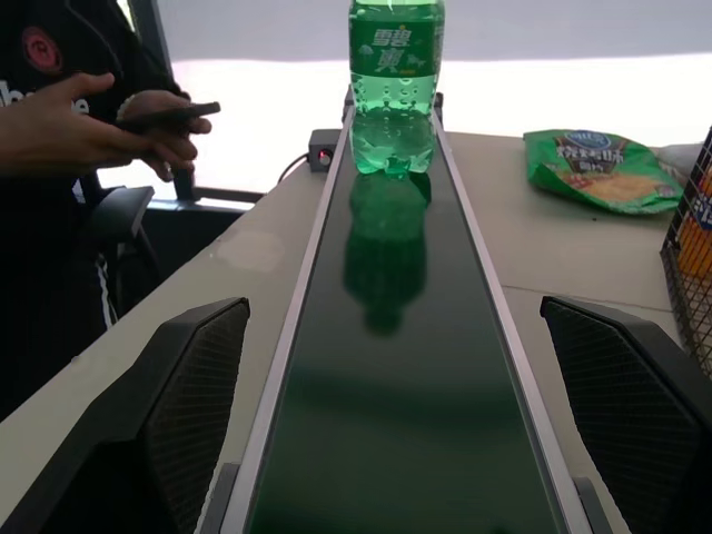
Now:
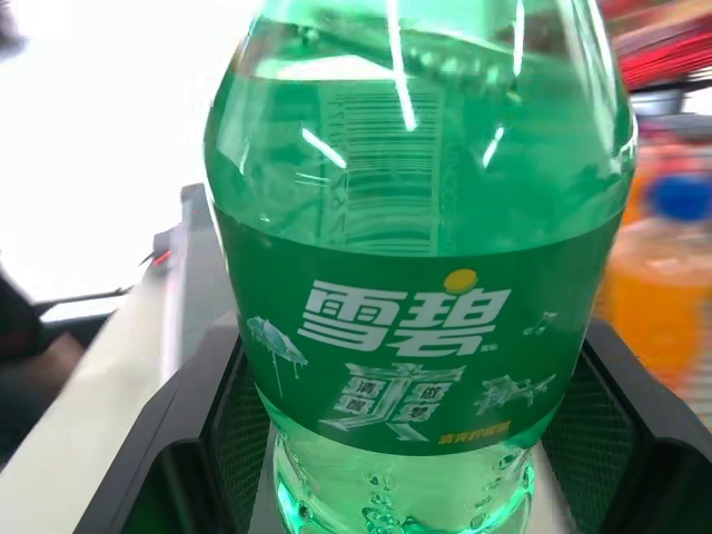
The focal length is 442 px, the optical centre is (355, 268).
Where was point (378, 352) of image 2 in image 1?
moved
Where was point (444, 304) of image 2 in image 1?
moved
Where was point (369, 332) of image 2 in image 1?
moved
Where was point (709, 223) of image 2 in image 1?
out of view
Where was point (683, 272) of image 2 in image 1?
out of view
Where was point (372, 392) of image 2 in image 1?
moved
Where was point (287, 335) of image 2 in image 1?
moved
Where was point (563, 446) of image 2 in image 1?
on the gripper
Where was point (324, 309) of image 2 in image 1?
moved
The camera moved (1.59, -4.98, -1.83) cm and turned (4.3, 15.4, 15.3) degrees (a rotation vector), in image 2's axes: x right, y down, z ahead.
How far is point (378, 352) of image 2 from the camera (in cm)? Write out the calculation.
Match in image 1: it moved, so can't triangulate
Depth ≈ 5.5 cm
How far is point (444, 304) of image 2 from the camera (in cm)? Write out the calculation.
Match in image 1: it moved, so can't triangulate
Depth ≈ 5.3 cm
